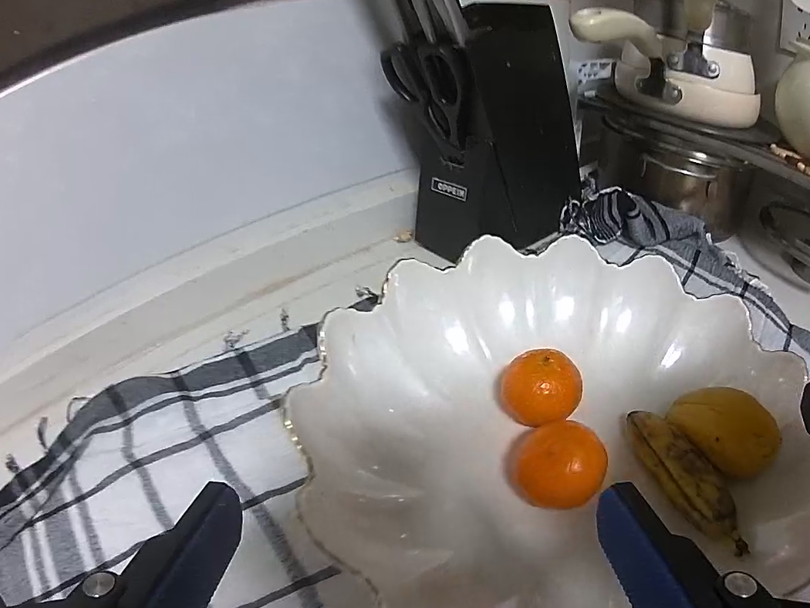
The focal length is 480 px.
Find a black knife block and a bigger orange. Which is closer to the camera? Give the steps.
Black knife block: pixel (511, 181), depth ~ 38.0 cm
Bigger orange: pixel (559, 464), depth ~ 22.2 cm
Compare the depths: 22.2 < 38.0
Answer: bigger orange
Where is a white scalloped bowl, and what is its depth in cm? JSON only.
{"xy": [482, 579], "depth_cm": 20.8}
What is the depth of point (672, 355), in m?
0.291
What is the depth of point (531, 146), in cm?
37.1
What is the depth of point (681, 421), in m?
0.242
